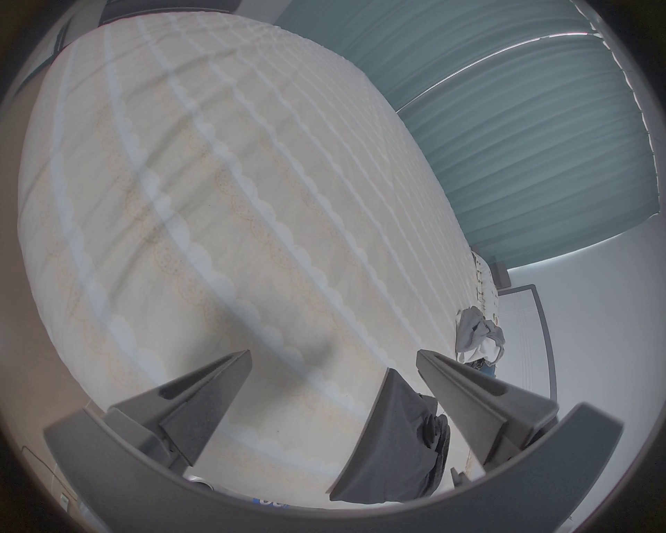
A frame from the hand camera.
distance camera to pixel 187,160:
12 centimetres.
distance camera to pixel 421,235:
43 centimetres.
distance camera to pixel 215,153:
14 centimetres.
distance camera to pixel 271,133:
19 centimetres.
distance camera to pixel 392,164:
43 centimetres.
distance camera to pixel 363,406:
18 centimetres.
